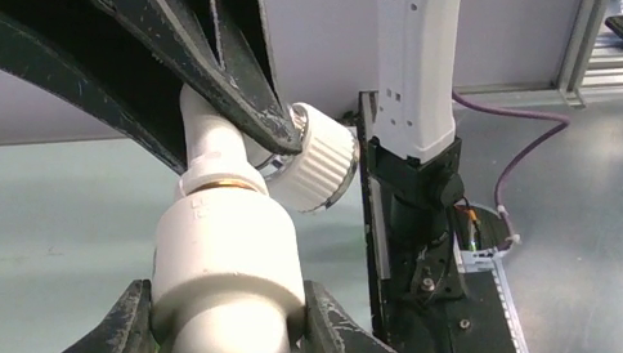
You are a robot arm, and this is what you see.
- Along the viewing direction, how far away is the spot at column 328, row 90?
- 35.7 inches
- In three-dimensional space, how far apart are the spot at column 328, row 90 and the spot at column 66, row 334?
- 21.3 inches
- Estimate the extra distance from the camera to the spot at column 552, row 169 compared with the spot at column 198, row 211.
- 24.4 inches
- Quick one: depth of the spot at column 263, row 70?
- 7.7 inches
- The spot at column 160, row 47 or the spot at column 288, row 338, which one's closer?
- the spot at column 288, row 338
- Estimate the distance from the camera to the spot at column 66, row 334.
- 22.5 inches
